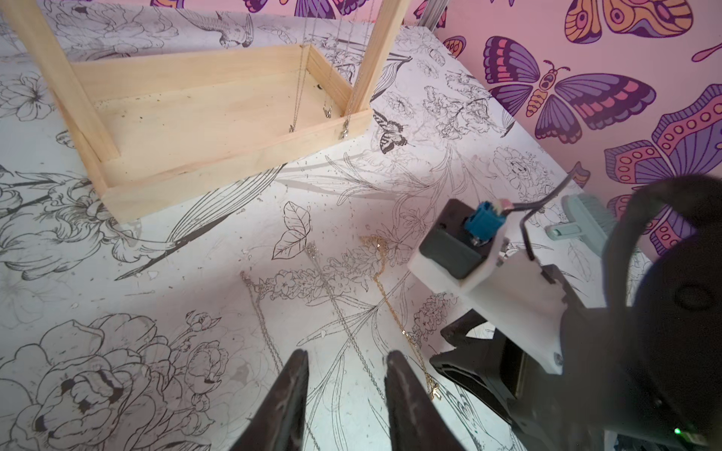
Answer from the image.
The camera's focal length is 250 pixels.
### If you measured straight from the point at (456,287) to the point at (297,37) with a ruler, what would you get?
47.9 cm

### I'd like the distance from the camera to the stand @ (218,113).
30.8 cm

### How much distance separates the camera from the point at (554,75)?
51.8 cm

